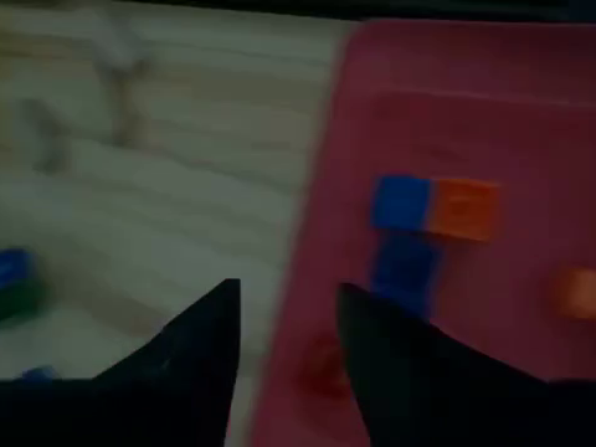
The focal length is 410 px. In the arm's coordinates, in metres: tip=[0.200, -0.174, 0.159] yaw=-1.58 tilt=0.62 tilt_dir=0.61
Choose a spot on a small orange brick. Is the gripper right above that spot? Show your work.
Small orange brick: pixel (465, 199)
Spot straight below the gripper: (369, 285)
Error right in the picture ≈ 0.057 m
Error up in the picture ≈ 0.049 m
Picture right, in the arm's axes = (cos(yaw), sin(yaw)) = (cos(-1.58), sin(-1.58)) = (-0.009, -1.000)
Picture up, in the arm's axes = (-sin(yaw), cos(yaw)) = (1.000, -0.009)
Move = error right · picture right + error up · picture up = 0.057 · (-0.009, -1.000) + 0.049 · (1.000, -0.009) = (0.048, -0.057) m
Target = tip + move = (0.200, -0.174) + (0.048, -0.057) = (0.248, -0.231) m
Length of the move = √(0.048² + (-0.057)²) = 0.075 m
Lined up (within 0.02 m)? 0.075 ≥ 0.02, so no
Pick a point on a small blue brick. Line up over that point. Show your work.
Small blue brick: pixel (404, 191)
Spot straight below the gripper: (369, 285)
Error right in the picture ≈ 0.024 m
Error up in the picture ≈ 0.055 m
Picture right, in the arm's axes = (cos(yaw), sin(yaw)) = (cos(-1.58), sin(-1.58)) = (-0.009, -1.000)
Picture up, in the arm's axes = (-sin(yaw), cos(yaw)) = (1.000, -0.009)
Move = error right · picture right + error up · picture up = 0.024 · (-0.009, -1.000) + 0.055 · (1.000, -0.009) = (0.055, -0.024) m
Target = tip + move = (0.200, -0.174) + (0.055, -0.024) = (0.255, -0.198) m
Length of the move = √(0.055² + (-0.024)²) = 0.060 m
Lined up to begin with (within 0.02 m)? 0.060 ≥ 0.02, so no
